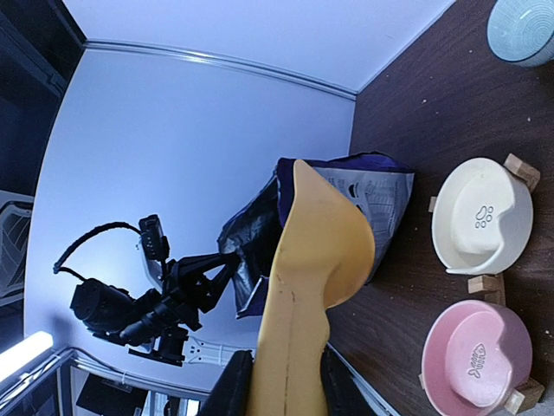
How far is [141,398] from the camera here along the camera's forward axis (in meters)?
0.773

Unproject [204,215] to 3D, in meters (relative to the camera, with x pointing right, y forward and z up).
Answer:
(-0.214, 0.800, -0.026)

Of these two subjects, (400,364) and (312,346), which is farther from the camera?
(400,364)

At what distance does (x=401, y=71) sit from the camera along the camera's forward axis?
22.96 inches

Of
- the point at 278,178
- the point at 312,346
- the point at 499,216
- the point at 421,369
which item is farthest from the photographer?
the point at 421,369

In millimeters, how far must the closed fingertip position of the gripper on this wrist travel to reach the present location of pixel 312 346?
18

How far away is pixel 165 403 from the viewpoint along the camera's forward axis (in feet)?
2.573

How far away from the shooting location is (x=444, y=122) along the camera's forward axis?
41.1 centimetres

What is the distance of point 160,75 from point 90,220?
485mm

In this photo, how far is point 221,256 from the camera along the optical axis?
1.202 feet

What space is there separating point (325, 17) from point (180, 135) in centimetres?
50.8

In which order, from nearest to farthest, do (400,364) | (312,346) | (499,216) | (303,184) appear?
(312,346)
(303,184)
(499,216)
(400,364)

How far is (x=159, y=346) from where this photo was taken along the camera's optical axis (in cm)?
56.1

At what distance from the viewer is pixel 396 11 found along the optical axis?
1.636 feet

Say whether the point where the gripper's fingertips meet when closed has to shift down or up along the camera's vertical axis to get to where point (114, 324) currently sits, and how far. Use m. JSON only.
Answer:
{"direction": "down", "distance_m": 0.092}

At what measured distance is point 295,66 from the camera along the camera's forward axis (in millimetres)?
820

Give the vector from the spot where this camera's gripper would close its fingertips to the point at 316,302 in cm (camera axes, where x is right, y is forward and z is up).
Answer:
(1.1, 0.6, 2.1)

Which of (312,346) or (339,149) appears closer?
(312,346)

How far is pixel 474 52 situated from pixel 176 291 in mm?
541

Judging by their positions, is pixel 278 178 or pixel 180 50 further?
pixel 180 50

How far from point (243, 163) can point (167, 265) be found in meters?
0.517

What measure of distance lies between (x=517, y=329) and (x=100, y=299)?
0.433 metres

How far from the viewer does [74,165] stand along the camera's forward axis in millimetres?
726

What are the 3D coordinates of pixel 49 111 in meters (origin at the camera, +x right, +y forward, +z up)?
(-2.246, 2.128, 0.916)

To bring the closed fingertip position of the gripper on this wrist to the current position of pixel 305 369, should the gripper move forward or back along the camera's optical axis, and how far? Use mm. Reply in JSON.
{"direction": "back", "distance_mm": 18}

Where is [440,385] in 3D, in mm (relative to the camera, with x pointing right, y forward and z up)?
(179, 255, -202)

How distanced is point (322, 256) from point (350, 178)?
27.0 centimetres
